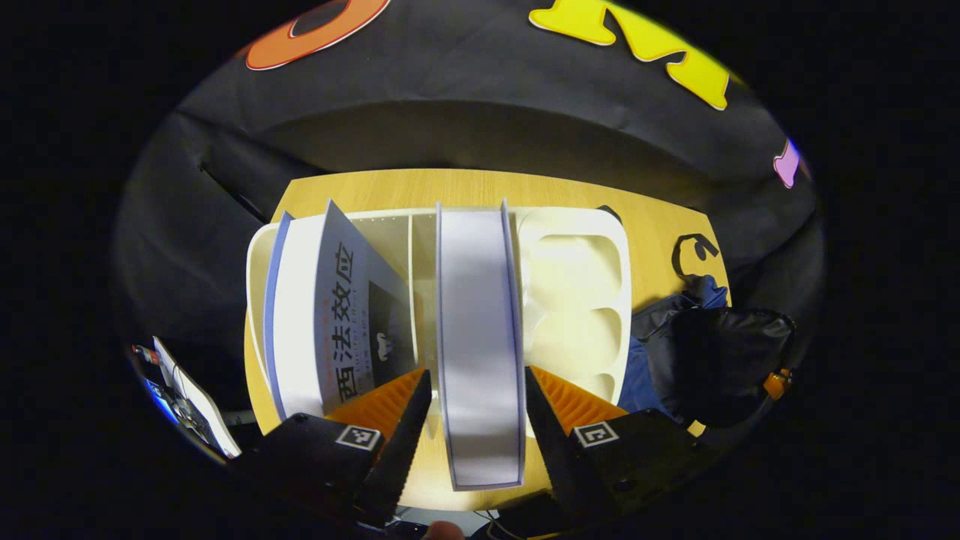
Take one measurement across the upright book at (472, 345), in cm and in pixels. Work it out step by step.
Actual span ≈ 3.6 cm
Edges: (438, 347), (521, 344)
Span in pixels = √((521 - 438)² + (347 - 344)²) = 83 px
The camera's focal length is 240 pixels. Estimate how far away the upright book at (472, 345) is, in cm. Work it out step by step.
Distance from the camera = focal length · actual span / span in pixels = 240 · 3.6 / 83 = 10.4 cm
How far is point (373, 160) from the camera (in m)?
0.381
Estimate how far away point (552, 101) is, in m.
0.243
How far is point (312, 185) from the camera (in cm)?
38.6
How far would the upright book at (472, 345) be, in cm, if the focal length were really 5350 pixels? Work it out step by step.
Distance from the camera = focal length · actual span / span in pixels = 5350 · 3.6 / 83 = 232.0 cm
